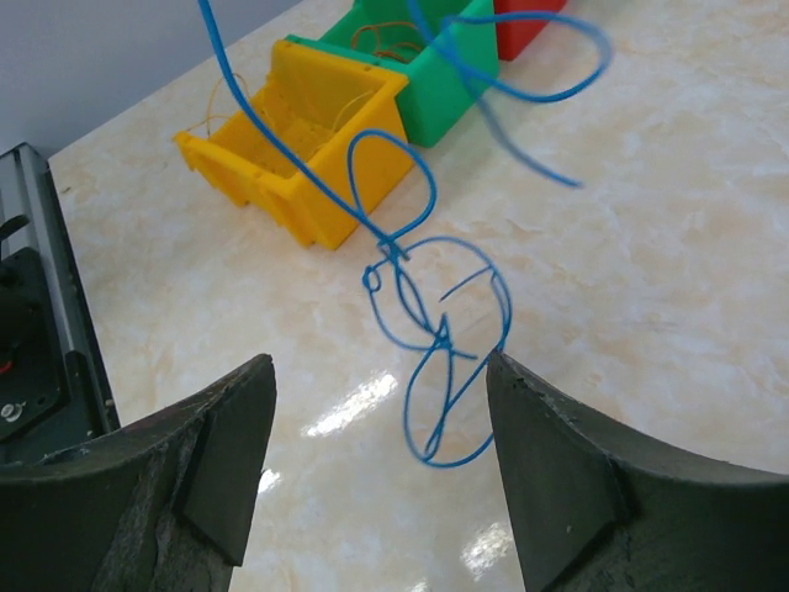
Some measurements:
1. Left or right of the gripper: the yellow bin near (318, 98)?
It's left for the yellow bin near (318, 98).
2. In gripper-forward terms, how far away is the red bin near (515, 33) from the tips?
Something like 35.9 centimetres.
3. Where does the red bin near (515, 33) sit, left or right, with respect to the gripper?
It's right for the red bin near (515, 33).
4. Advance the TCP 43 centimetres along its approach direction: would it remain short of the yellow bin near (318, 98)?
nope
